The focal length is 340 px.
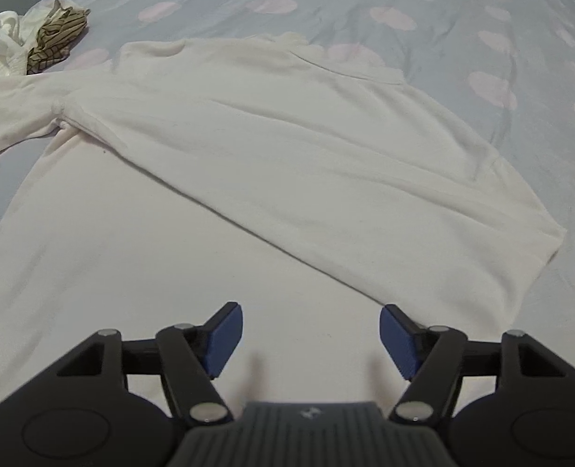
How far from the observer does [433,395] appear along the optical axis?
2.41 inches

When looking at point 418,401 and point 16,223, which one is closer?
point 418,401

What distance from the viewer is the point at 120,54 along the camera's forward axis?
35.8 cm

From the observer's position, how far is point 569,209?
0.260m

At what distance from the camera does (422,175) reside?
275mm

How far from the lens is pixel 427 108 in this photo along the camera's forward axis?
30.9 cm

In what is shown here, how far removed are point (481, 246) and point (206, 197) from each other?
0.698ft

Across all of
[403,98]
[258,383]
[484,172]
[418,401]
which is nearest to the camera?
[418,401]

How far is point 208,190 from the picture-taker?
265 millimetres

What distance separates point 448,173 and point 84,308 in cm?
31.4

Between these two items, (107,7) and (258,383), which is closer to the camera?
(258,383)

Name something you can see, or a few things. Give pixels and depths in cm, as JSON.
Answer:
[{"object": "brown striped garment", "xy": [56, 37], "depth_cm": 37.4}, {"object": "cream long-sleeved shirt", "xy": [271, 174], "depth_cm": 27.3}]

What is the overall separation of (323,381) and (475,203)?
186 millimetres

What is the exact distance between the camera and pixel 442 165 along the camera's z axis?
11.16 inches

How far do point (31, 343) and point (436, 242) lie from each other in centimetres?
32.1

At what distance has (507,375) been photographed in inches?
2.43

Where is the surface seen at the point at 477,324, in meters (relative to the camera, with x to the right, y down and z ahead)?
(0.122, 0.060, 0.198)

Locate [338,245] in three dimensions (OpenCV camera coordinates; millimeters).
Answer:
(36, 9, 242)
